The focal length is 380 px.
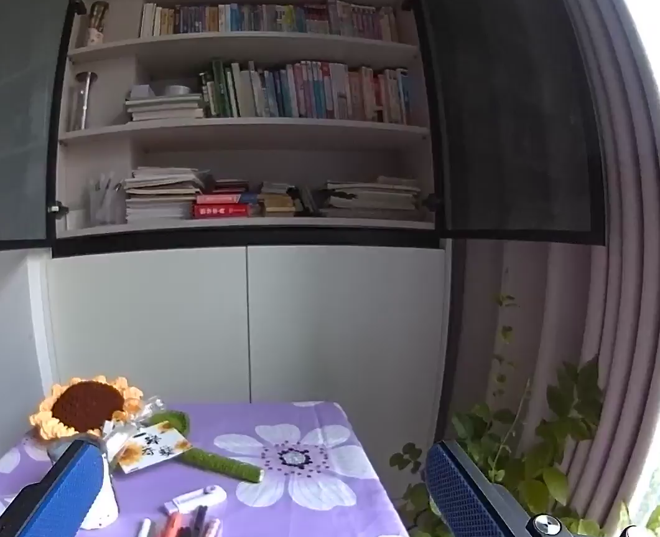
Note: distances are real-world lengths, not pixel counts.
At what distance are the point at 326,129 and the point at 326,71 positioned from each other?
228mm

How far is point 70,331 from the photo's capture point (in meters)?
0.79

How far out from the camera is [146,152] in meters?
1.08

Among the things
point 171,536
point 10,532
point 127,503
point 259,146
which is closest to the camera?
point 10,532

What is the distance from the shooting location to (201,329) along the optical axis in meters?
0.87

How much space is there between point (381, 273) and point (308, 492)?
24.36 inches

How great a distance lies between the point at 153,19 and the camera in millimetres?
910

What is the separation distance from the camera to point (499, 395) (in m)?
0.83

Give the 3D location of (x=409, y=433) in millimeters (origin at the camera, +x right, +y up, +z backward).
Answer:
(244, -462, -1022)

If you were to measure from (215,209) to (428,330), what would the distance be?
2.068 feet

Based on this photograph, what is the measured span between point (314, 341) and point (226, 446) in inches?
16.99

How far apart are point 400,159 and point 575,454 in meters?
0.97

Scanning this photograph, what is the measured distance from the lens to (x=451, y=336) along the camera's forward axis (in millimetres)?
1030

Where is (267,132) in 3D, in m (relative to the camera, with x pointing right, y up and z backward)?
(-0.159, 0.377, -1.001)

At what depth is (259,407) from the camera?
0.69 m

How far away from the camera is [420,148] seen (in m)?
1.07

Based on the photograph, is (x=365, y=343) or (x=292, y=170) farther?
(x=292, y=170)

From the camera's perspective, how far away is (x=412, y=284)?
987 millimetres

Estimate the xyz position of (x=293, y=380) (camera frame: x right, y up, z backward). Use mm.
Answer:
(-89, -281, -930)

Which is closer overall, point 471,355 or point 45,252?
point 45,252

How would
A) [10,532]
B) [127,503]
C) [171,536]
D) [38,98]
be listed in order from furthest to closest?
[38,98]
[127,503]
[171,536]
[10,532]

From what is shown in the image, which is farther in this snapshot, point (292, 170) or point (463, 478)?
point (292, 170)

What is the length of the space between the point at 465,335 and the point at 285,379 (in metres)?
0.50
